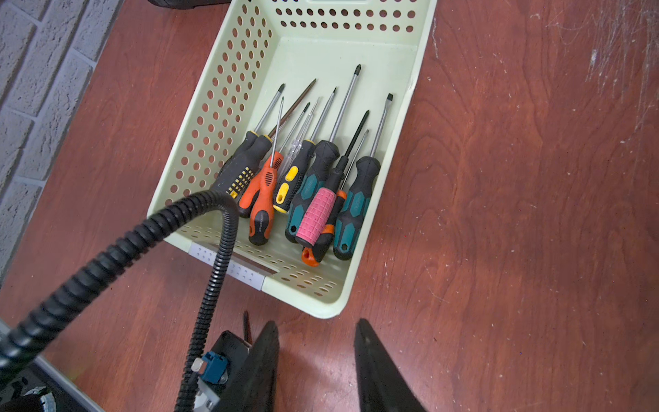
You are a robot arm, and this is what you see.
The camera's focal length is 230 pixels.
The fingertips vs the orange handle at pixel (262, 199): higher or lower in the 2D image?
lower
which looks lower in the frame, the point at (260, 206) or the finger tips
the finger tips
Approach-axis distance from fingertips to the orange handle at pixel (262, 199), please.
approx. 17.4 cm
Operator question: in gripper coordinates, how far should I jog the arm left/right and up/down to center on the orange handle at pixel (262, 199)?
left: 7.0 cm; down: 2.5 cm
